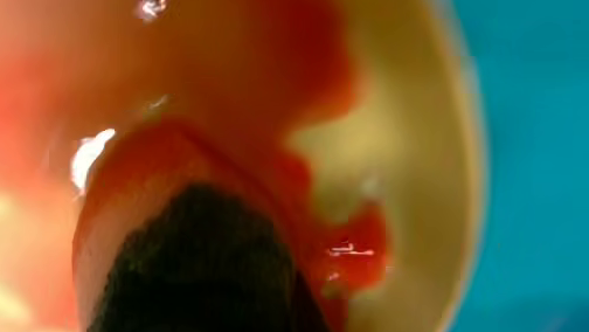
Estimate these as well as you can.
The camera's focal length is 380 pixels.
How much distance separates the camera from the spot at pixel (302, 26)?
Roughly 7.6 cm.

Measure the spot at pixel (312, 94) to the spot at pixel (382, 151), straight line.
Roughly 2.2 cm.

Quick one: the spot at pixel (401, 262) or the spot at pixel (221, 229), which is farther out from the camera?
The spot at pixel (401, 262).

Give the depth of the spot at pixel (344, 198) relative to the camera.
Roughly 9.7 cm.

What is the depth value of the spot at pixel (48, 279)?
Roughly 9.6 cm.

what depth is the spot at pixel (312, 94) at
Roughly 8.3 cm.

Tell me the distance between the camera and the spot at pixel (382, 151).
Roughly 9.1 cm.

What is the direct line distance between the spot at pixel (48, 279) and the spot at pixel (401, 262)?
Roughly 9.5 cm.

